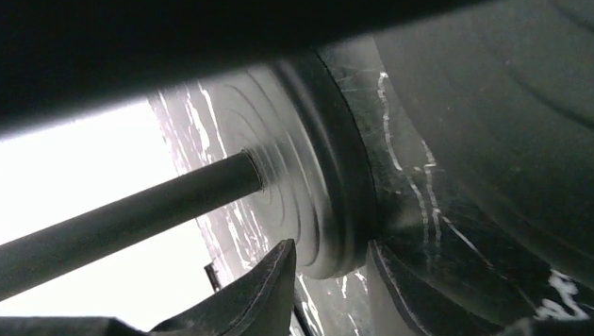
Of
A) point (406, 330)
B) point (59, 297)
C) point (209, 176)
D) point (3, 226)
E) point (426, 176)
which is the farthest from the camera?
point (59, 297)

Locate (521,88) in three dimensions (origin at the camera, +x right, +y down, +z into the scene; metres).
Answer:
(0.041, -0.015, 0.071)

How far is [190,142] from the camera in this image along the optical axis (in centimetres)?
39.7

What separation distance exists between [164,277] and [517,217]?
68.9cm

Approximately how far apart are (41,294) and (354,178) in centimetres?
63.8

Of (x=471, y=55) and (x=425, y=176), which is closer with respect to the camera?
(x=471, y=55)

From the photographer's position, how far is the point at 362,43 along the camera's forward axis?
11.0 cm

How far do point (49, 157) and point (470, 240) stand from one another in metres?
0.587

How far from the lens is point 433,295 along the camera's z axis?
8.8cm

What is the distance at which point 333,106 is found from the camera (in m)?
0.130

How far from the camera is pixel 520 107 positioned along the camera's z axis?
0.237ft

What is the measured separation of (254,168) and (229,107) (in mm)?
29

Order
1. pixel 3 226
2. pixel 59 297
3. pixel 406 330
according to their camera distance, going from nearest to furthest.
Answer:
pixel 406 330 < pixel 3 226 < pixel 59 297

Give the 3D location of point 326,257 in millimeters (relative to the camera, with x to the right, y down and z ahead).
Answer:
(11, 34, 152)

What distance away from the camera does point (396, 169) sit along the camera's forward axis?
0.386 ft

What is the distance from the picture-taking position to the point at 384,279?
10.0 cm

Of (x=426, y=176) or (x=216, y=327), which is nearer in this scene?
(x=216, y=327)

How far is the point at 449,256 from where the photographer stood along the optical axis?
4.36 inches

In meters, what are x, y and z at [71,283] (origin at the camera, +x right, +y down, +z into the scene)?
(-0.332, 0.172, 0.622)

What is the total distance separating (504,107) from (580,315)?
0.153 ft

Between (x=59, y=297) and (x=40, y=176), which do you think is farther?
(x=59, y=297)

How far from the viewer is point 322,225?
0.145m

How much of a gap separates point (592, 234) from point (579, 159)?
1.5 centimetres
